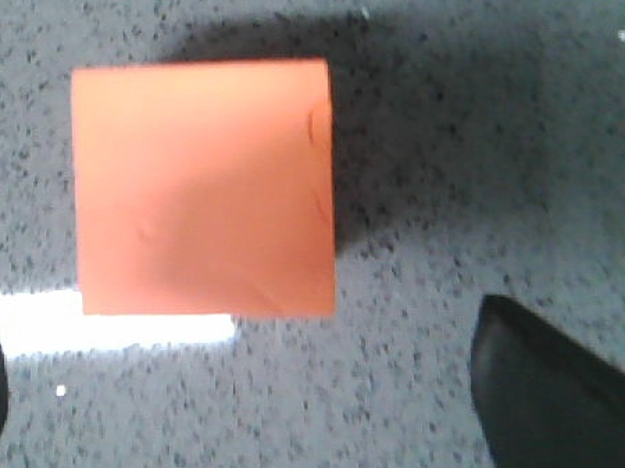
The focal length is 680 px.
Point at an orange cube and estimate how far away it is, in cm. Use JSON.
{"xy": [206, 203], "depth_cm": 16.3}
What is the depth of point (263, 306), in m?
0.164
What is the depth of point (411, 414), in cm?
22.3
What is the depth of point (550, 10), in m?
0.215
